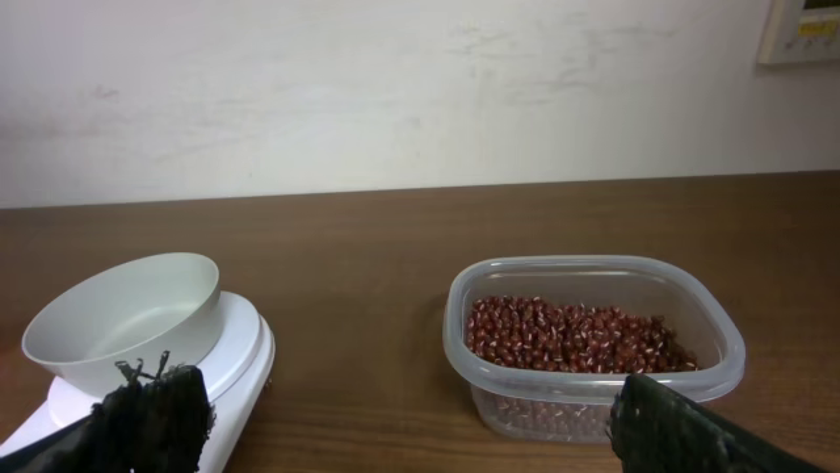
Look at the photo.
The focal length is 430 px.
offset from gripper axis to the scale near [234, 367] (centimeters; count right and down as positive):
[-12.9, 13.8]
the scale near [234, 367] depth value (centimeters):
29.9
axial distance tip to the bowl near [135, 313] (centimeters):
21.2
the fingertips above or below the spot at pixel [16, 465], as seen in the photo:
above
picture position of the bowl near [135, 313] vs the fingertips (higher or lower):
higher
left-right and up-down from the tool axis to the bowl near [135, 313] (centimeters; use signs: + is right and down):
[-22.9, 12.9]
